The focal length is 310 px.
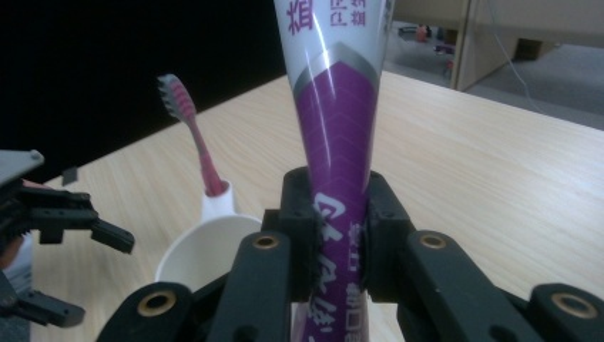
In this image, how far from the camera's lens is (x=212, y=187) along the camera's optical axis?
0.232m

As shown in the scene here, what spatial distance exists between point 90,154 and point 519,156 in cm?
73.2

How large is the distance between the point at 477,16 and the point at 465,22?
64mm

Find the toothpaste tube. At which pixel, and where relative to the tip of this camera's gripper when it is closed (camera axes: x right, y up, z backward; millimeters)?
[335, 134], offset (-1, 15, 36)

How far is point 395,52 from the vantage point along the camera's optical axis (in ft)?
7.951

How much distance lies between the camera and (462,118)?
0.424 meters

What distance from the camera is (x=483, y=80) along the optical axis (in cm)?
181.5

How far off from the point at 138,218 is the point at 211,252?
0.203m

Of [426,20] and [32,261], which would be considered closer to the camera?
[32,261]

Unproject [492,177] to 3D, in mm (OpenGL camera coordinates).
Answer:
(207, -7, -334)

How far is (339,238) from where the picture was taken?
78 mm

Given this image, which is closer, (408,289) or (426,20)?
(408,289)

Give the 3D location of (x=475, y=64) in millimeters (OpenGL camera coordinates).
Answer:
(972, 593, -1723)

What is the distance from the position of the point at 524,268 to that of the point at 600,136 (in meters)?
0.230

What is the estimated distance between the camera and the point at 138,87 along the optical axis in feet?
2.047

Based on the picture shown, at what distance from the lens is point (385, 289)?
0.077 metres

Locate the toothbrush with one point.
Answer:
[210,170]

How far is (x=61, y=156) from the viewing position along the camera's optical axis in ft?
1.977

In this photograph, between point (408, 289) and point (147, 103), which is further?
point (147, 103)
